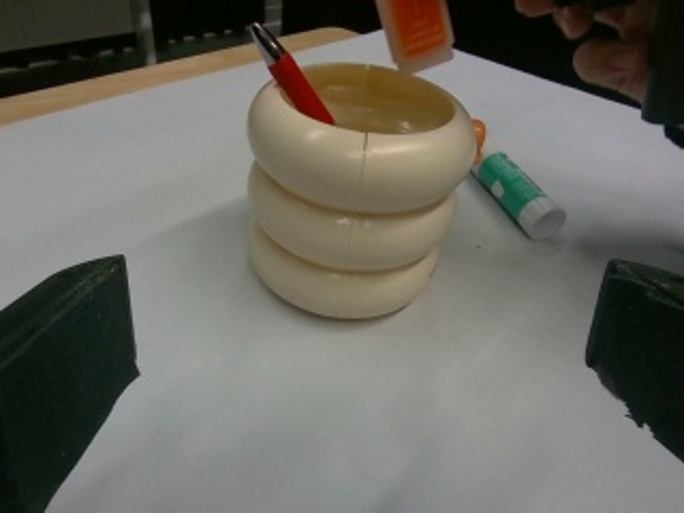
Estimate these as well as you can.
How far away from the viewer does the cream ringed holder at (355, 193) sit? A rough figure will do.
18 cm
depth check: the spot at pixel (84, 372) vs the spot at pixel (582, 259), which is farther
The spot at pixel (582, 259)
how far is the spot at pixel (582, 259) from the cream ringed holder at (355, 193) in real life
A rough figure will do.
19 cm
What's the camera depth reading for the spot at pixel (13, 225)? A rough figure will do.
26 cm
